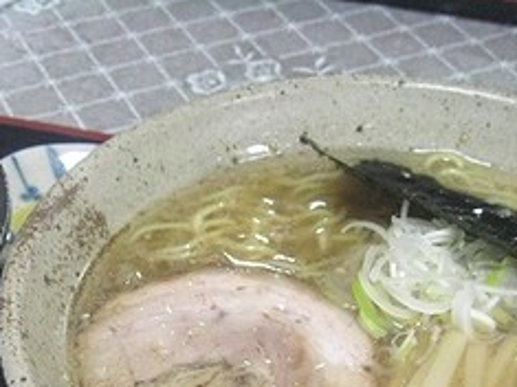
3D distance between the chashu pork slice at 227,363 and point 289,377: 18 mm.
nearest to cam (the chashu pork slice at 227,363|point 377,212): The chashu pork slice at 227,363.
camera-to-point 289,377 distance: 427 mm.
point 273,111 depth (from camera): 505 mm.
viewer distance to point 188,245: 485 mm.
